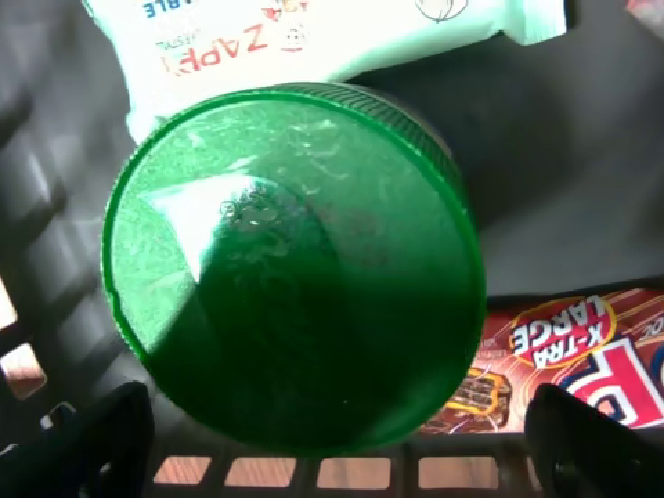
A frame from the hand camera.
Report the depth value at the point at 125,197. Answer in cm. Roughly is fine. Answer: Around 7cm.
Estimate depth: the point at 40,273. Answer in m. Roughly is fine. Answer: 0.18m from the camera.
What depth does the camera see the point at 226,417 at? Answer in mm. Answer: The point at 226,417 sits about 82mm away.
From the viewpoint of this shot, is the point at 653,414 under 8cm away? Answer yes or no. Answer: No.
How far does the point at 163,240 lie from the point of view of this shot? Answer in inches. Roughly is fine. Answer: 3in or so.
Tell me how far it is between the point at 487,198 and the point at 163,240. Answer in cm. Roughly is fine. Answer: Somewhere around 10cm.
